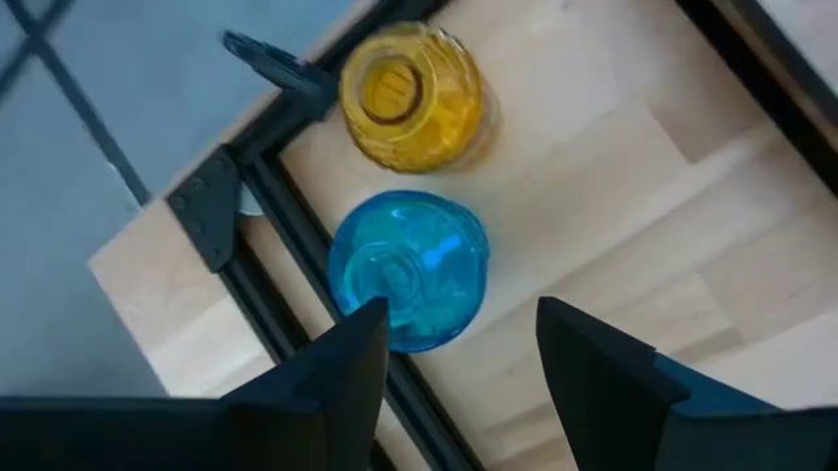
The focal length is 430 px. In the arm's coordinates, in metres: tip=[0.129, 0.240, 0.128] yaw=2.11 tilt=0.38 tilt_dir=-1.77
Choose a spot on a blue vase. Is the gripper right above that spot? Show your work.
Blue vase: pixel (409, 255)
Going straight down, the gripper lands at: (511, 250)
Offset right in the image ~ -0.033 m
Offset up in the image ~ 0.007 m
Image right, in the arm's axes = (cos(yaw), sin(yaw)) = (cos(2.11), sin(2.11)) = (-0.513, 0.858)
Image up, in the arm's axes = (-sin(yaw), cos(yaw)) = (-0.858, -0.513)
Move = offset right * image right + offset up * image up = -0.033 * (-0.513, 0.858) + 0.007 * (-0.858, -0.513) = (0.011, -0.032) m
Target = tip + move = (0.129, 0.240) + (0.011, -0.032) = (0.140, 0.208) m
Length of the move = sqrt(0.011**2 + (-0.032)**2) = 0.034 m
Lined up (within 0.02 m)? 0.034 >= 0.02, so no
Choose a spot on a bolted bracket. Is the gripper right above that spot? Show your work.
Bolted bracket: pixel (202, 200)
Going straight down, the gripper lands at: (511, 250)
Offset right in the image ~ -0.191 m
Offset up in the image ~ 0.030 m
Image right, in the arm's axes = (cos(yaw), sin(yaw)) = (cos(2.11), sin(2.11)) = (-0.513, 0.858)
Image up, in the arm's axes = (-sin(yaw), cos(yaw)) = (-0.858, -0.513)
Move = offset right * image right + offset up * image up = -0.191 * (-0.513, 0.858) + 0.030 * (-0.858, -0.513) = (0.072, -0.179) m
Target = tip + move = (0.129, 0.240) + (0.072, -0.179) = (0.201, 0.061) m
Length of the move = sqrt(0.072**2 + (-0.179)**2) = 0.193 m
Lined up (within 0.02 m)? 0.193 >= 0.02, so no
